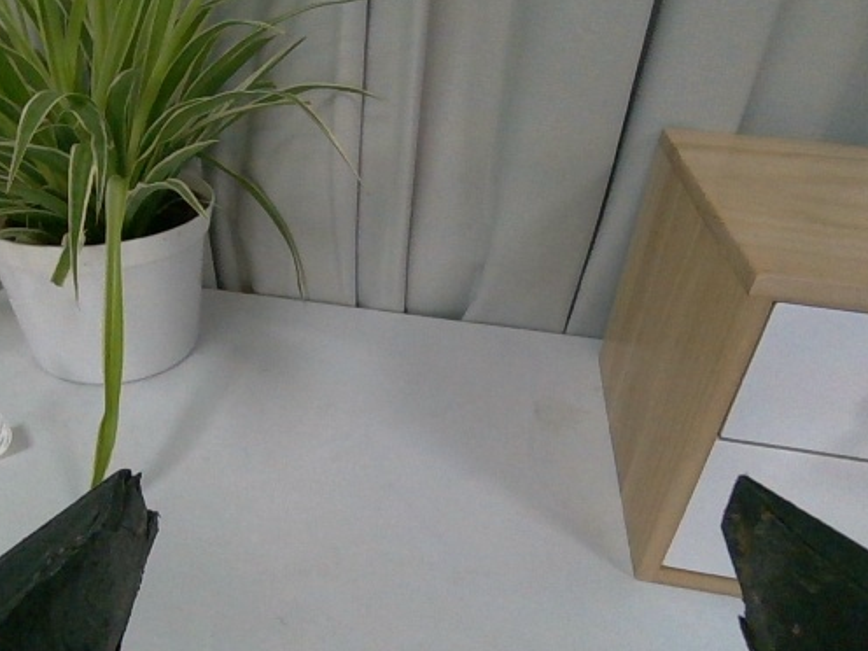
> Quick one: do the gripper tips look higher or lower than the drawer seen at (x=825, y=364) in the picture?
lower
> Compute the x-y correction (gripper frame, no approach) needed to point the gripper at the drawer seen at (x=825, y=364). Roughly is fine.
right 21 cm, down 10 cm
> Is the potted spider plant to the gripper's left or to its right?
left
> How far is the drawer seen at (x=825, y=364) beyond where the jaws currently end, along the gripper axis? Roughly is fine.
~20 cm
